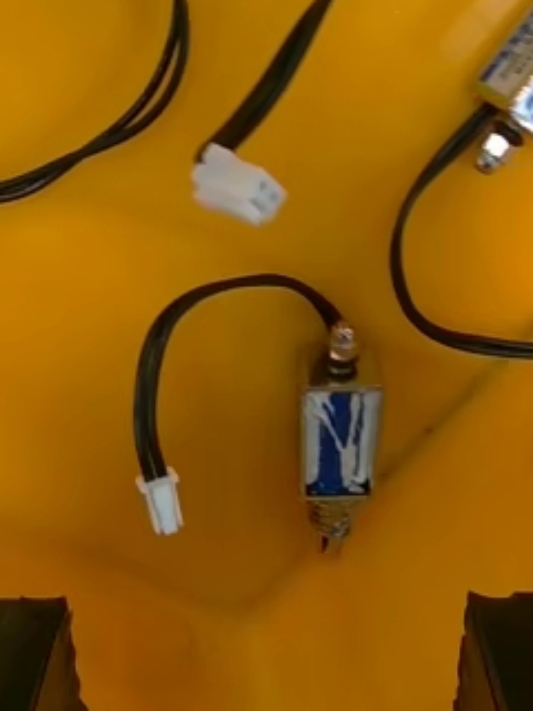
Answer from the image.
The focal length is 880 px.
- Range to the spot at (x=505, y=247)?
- I'd estimate 17.0 centimeters.
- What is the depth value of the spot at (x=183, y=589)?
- It's roughly 21.0 centimeters from the lens.
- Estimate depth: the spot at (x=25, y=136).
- 14.0 centimeters or so.
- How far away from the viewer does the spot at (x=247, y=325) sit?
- Its depth is about 17.0 centimeters.
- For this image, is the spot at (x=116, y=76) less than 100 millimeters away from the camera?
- No
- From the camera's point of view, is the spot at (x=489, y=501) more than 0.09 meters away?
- Yes
